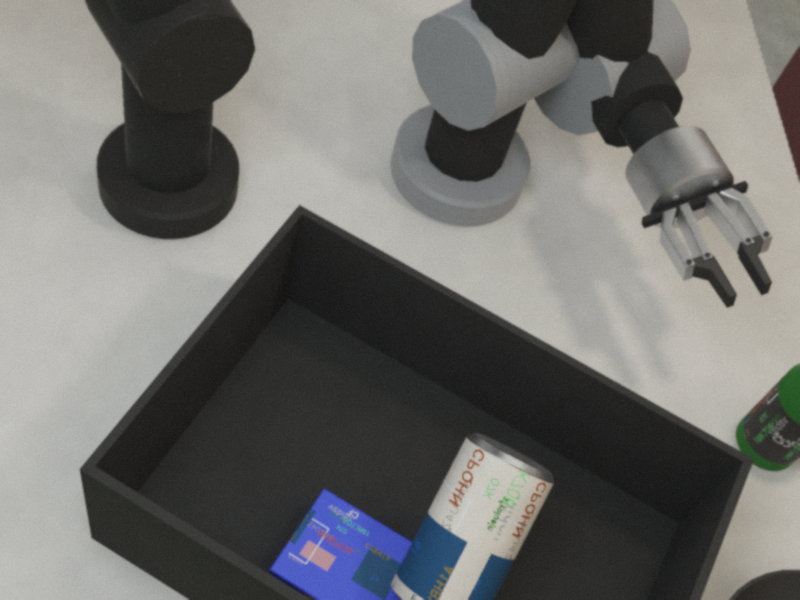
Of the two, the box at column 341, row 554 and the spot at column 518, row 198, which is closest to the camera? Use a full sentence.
In the comparison between the box at column 341, row 554 and the spot at column 518, row 198, the closer to the camera is the box at column 341, row 554.
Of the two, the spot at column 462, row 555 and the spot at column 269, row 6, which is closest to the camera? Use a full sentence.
In the comparison between the spot at column 462, row 555 and the spot at column 269, row 6, the closer to the camera is the spot at column 462, row 555.
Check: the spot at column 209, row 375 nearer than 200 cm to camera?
Yes.
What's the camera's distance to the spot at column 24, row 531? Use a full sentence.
The estimated depth of the spot at column 24, row 531 from the camera is 76.0 cm.
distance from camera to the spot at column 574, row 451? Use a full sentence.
The distance between the camera and the spot at column 574, row 451 comes out to 85.3 cm.
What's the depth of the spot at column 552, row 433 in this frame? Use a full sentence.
In camera coordinates, the spot at column 552, row 433 has a depth of 85.0 cm.
